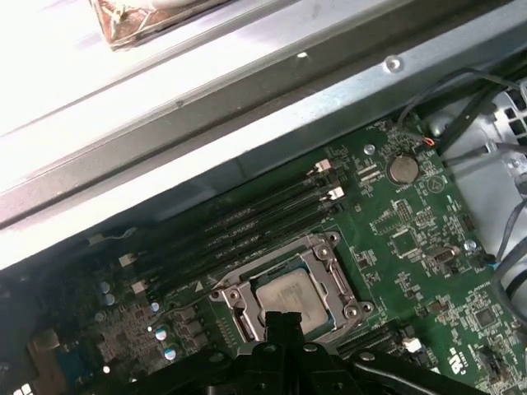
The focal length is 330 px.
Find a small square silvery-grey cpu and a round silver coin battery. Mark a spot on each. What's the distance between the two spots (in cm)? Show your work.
Small square silvery-grey cpu: pixel (290, 297), depth ~ 22.6 cm
Round silver coin battery: pixel (403, 168), depth ~ 23.2 cm
Difference across the image ~ 12.1 cm
Depth difference = 23.2 - 22.6 = 0.6 cm
Total distance = sqrt(difference across the image**2 + depth difference**2) = sqrt(12.1**2 + 0.6**2) = 12.1 cm
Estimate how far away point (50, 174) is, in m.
0.086
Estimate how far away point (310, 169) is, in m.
0.233
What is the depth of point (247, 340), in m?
0.228
